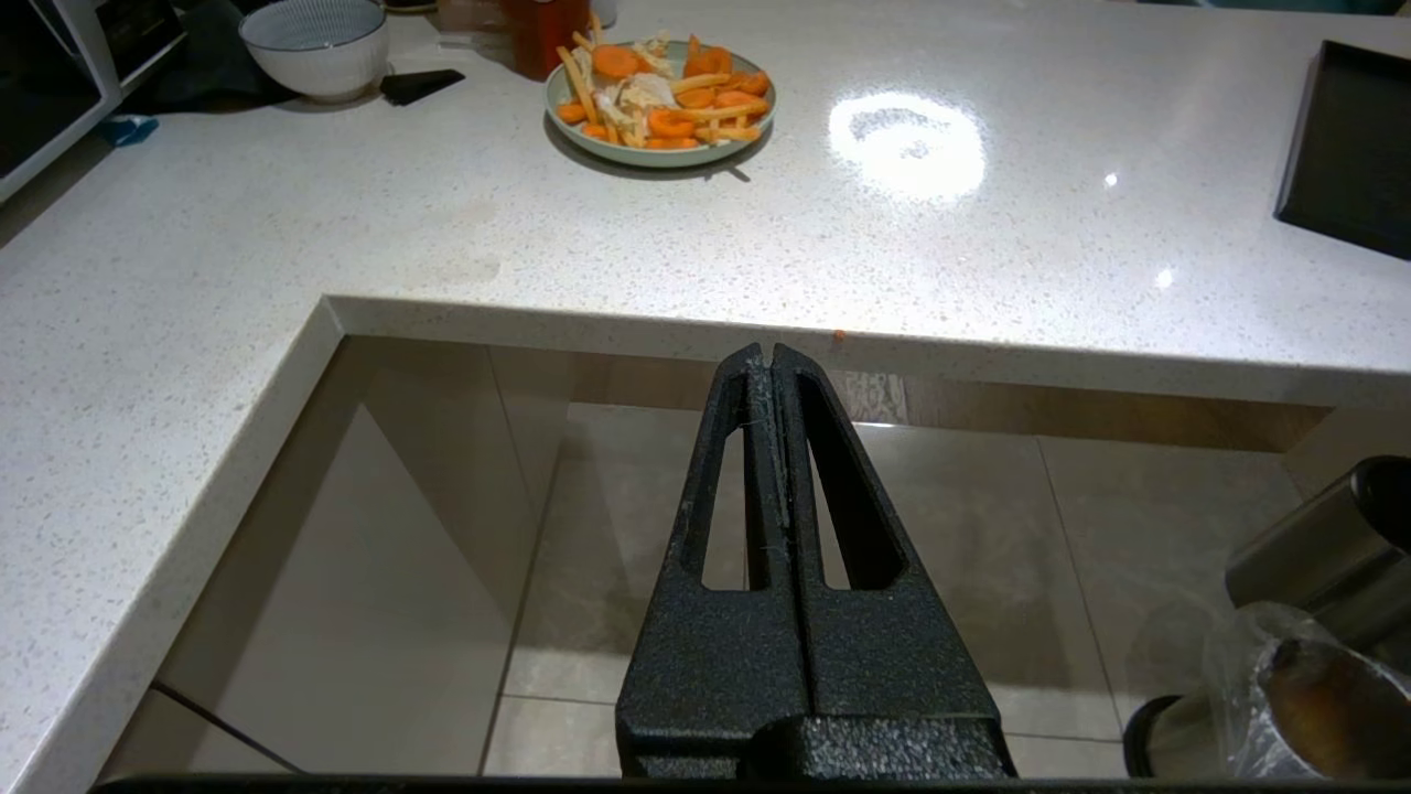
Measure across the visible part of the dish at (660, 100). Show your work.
Real span: about 19.6 cm
Endpoints: (546, 100), (775, 100)
Span in pixels = 775 - 546 = 229 px
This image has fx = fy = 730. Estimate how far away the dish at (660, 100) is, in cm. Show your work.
Depth = focal length * real span / span in pixels = 730 * 19.6 / 229 = 62.5 cm
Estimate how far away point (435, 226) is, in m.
0.521
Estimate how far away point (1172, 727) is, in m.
1.048
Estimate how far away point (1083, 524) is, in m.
1.389
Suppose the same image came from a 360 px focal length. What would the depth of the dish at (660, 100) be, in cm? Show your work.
Depth = focal length * real span / span in pixels = 360 * 19.6 / 229 = 30.8 cm
